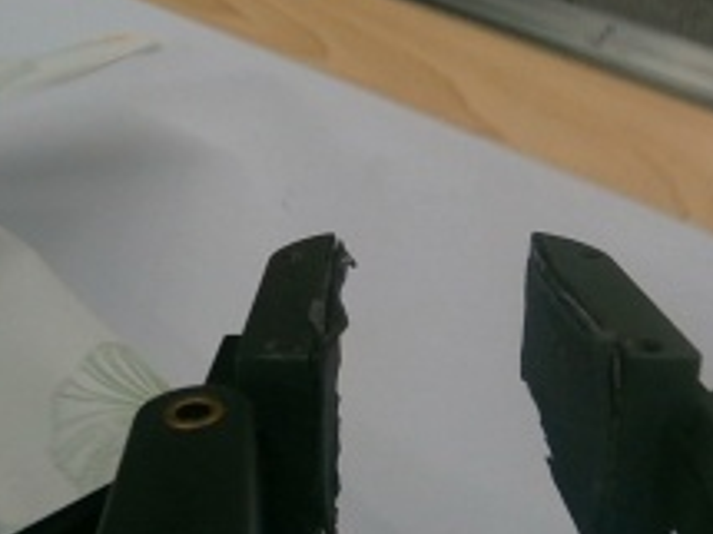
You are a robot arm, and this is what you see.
[request] What depth would a depth sensor at the camera report for pixel (x=568, y=117), in inches? A rough figure will do.
[reply] In camera coordinates, pixel (x=568, y=117) has a depth of 11 inches.
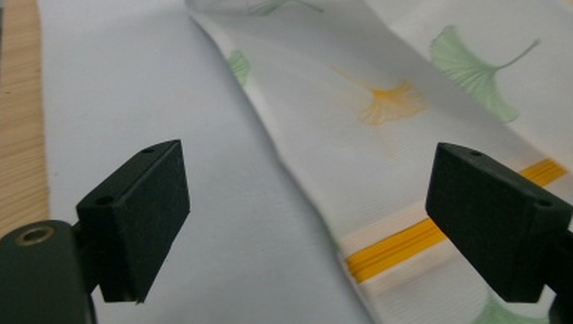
[request] What depth would a depth sensor at the camera report for pixel (x=82, y=300), in inches? A rough figure will do.
[reply] In camera coordinates, pixel (x=82, y=300) has a depth of 2 inches.
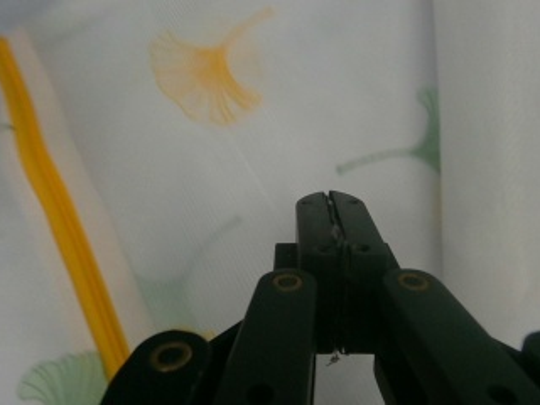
[request] What depth would a depth sensor at the camera report for pixel (x=132, y=157), in inches? A rough figure will do.
[reply] In camera coordinates, pixel (x=132, y=157) has a depth of 6 inches.
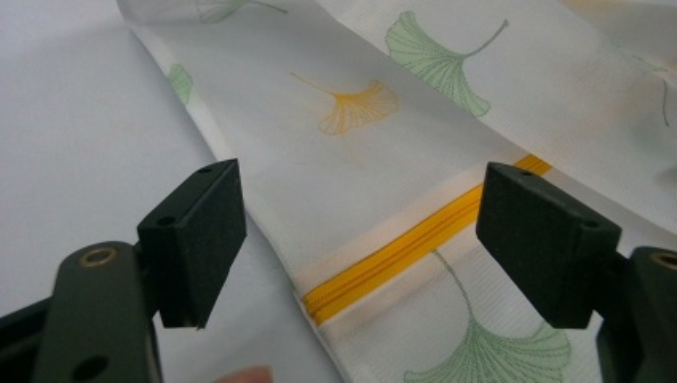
[request] What depth would a depth sensor at the camera report for pixel (x=658, y=130), in inches? A rough figure will do.
[reply] In camera coordinates, pixel (x=658, y=130) has a depth of 7 inches.
